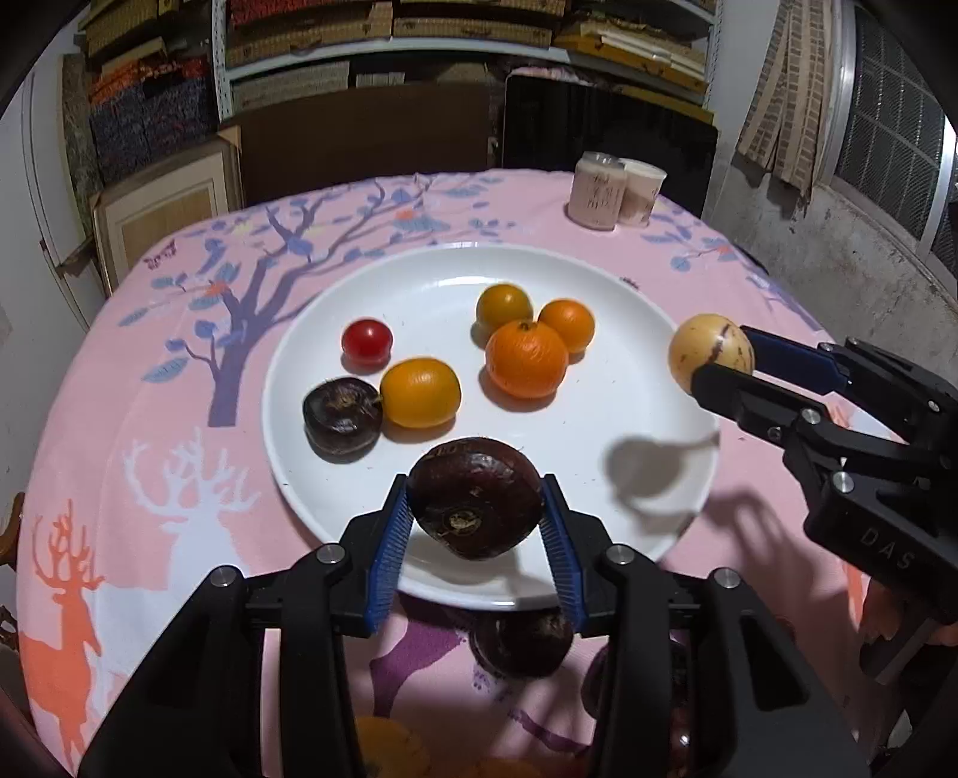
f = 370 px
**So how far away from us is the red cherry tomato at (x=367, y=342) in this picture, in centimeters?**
20.6 cm.

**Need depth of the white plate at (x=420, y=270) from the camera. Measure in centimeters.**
I'd say 26.6 cm.

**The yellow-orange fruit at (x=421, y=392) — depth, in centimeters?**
Close to 17.4 cm.

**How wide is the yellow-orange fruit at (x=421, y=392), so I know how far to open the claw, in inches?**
Somewhere near 1.5 in.

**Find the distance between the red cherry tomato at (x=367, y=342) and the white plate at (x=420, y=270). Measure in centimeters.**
Approximately 9.0 cm.

